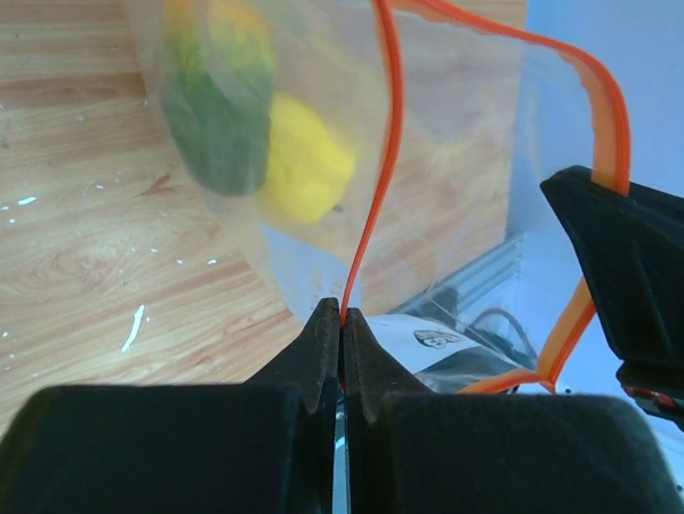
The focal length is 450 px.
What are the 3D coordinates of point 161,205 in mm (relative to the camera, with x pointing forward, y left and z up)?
(298, 121, 35)

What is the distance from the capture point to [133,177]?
281 millimetres

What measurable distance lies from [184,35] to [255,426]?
0.304 metres

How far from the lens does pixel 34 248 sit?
0.253m

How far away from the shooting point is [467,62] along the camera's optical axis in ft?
1.640

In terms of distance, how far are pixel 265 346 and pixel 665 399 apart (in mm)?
302

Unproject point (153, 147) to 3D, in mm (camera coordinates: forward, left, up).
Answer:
(284, 121, 70)

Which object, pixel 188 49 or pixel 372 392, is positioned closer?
pixel 372 392

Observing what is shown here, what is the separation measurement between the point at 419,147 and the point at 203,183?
253mm

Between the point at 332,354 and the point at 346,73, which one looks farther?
the point at 346,73

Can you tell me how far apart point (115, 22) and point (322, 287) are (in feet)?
0.869

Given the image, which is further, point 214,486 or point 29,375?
point 29,375

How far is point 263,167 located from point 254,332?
0.142m

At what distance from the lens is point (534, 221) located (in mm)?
736

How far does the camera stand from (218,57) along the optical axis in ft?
0.978

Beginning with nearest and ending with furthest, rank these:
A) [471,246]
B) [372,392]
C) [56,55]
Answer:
[372,392]
[56,55]
[471,246]

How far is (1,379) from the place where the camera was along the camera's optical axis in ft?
0.849

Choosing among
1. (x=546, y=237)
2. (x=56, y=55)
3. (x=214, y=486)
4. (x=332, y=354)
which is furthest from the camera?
(x=546, y=237)

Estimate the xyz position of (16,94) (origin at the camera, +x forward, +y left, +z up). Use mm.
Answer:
(229, 169, 84)

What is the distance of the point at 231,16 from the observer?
29.6 cm

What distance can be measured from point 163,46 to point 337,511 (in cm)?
27.5

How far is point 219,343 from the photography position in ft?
1.190

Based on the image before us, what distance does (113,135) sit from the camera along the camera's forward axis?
26.6 centimetres
